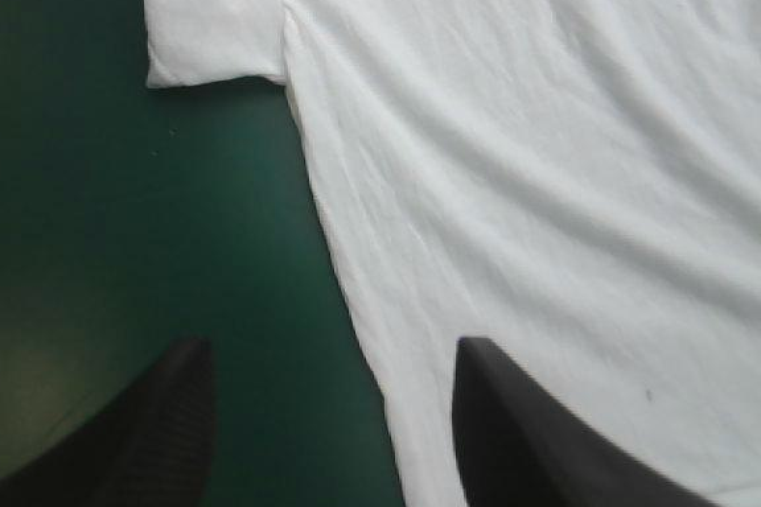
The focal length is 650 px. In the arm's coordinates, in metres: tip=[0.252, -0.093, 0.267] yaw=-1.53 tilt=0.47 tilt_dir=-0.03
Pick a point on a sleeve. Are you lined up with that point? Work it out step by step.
Sleeve: pixel (213, 3)
Where the gripper would land: (323, 320)
Offset right in the picture ≈ -0.050 m
Offset up in the picture ≈ 0.154 m
Picture right, in the arm's axes = (cos(yaw), sin(yaw)) = (cos(-1.53), sin(-1.53)) = (0.041, -0.999)
Picture up, in the arm's axes = (-sin(yaw), cos(yaw)) = (0.999, 0.041)
Move = offset right × picture right + offset up × picture up = -0.050 × (0.041, -0.999) + 0.154 × (0.999, 0.041) = (0.152, 0.056) m
Target = tip + move = (0.252, -0.093) + (0.152, 0.056) = (0.404, -0.037) m
Distance to move = √(0.152² + 0.056²) = 0.162 m
Lined up (within 0.02 m)? 0.162 ≥ 0.02, so no
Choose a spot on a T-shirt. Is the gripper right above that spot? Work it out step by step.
T-shirt: pixel (525, 102)
Where the gripper would land: (323, 320)
Offset right in the picture ≈ 0.099 m
Offset up in the picture ≈ 0.102 m
Picture right, in the arm's axes = (cos(yaw), sin(yaw)) = (cos(-1.53), sin(-1.53)) = (0.041, -0.999)
Picture up, in the arm's axes = (-sin(yaw), cos(yaw)) = (0.999, 0.041)
Move = offset right × picture right + offset up × picture up = 0.099 × (0.041, -0.999) + 0.102 × (0.999, 0.041) = (0.106, -0.095) m
Target = tip + move = (0.252, -0.093) + (0.106, -0.095) = (0.358, -0.188) m
Distance to move = √(0.106² + (-0.095)²) = 0.142 m
Lined up (within 0.02 m)? 0.142 ≥ 0.02, so no
